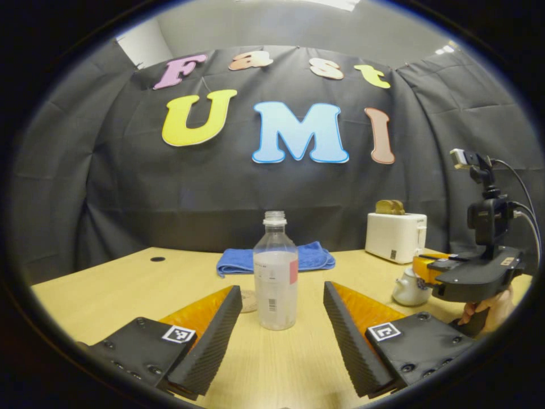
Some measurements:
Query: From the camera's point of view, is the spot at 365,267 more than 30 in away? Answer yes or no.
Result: no
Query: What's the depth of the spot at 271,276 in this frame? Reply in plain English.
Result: Maybe 8.3 in.
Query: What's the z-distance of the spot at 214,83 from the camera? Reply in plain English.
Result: It's roughly 26.7 in from the lens.
